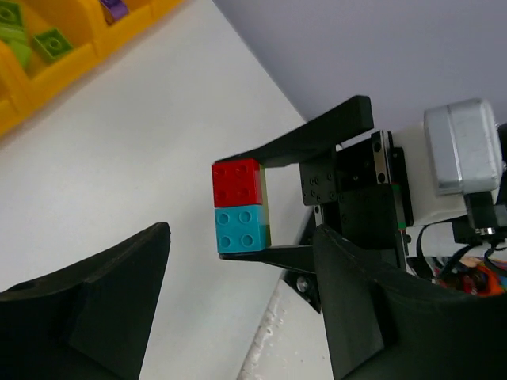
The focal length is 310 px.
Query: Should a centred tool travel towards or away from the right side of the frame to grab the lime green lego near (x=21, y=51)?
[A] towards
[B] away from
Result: B
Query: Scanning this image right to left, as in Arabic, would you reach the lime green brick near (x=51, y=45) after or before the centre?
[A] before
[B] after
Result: B
